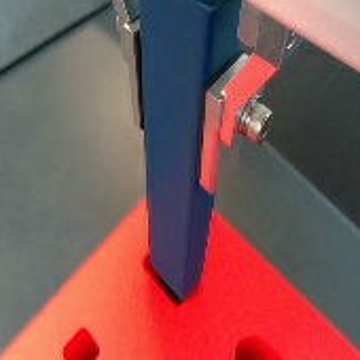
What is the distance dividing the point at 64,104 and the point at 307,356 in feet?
0.979

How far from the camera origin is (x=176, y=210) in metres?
0.162

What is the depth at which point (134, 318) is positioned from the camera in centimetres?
20.6

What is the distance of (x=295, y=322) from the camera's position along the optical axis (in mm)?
208

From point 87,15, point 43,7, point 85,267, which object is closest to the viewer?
point 85,267

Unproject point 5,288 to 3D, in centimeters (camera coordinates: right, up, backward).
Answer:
(-14.5, -6.8, -26.3)

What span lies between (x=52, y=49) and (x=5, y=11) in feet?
0.192

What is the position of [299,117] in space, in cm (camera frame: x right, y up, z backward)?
(10.8, 4.2, -30.8)

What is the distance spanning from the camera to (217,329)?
0.204 m

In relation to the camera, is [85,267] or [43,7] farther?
[43,7]

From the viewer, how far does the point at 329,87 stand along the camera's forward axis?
28.1cm

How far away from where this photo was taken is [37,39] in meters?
0.402

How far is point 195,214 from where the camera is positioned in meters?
0.161

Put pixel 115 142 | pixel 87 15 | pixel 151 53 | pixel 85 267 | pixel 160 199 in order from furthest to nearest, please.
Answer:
1. pixel 87 15
2. pixel 115 142
3. pixel 85 267
4. pixel 160 199
5. pixel 151 53

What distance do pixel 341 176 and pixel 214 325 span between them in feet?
0.543

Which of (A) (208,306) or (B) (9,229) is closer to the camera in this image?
(A) (208,306)

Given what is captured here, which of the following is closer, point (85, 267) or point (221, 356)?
point (221, 356)

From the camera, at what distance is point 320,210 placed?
0.307m

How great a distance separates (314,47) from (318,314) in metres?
0.162

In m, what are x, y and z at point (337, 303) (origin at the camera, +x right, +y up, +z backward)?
(0.127, -0.075, -0.265)

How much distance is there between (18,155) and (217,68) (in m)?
0.276

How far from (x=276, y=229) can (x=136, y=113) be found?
0.617 ft

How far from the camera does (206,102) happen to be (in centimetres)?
11.9
